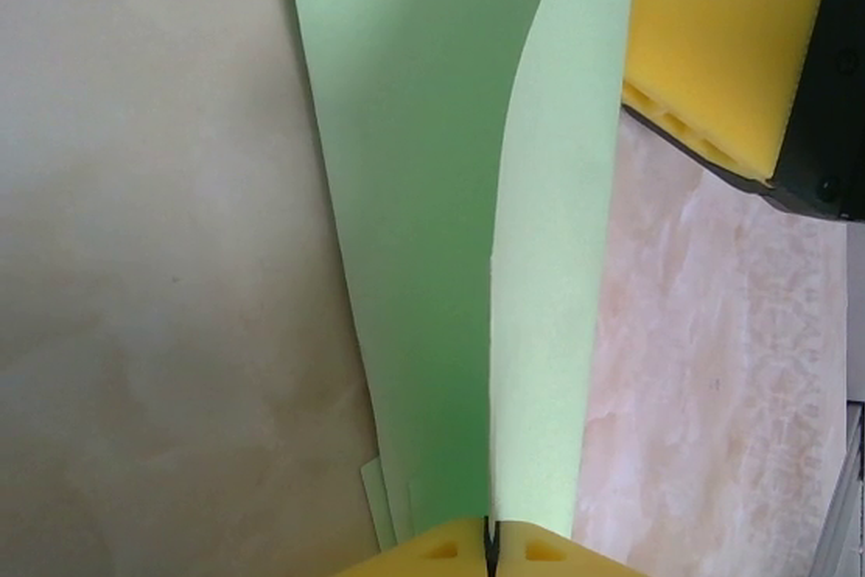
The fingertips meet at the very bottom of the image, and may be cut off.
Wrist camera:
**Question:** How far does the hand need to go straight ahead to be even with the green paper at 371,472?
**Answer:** The green paper at 371,472: 0.6 centimetres.

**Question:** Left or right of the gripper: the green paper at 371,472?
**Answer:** From what I can see, left.

